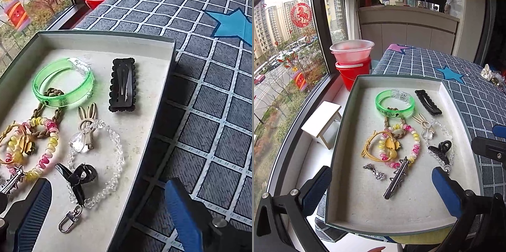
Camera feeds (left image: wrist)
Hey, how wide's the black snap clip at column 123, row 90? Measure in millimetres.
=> 28 millimetres.
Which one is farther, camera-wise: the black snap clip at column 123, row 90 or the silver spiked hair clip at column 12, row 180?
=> The black snap clip.
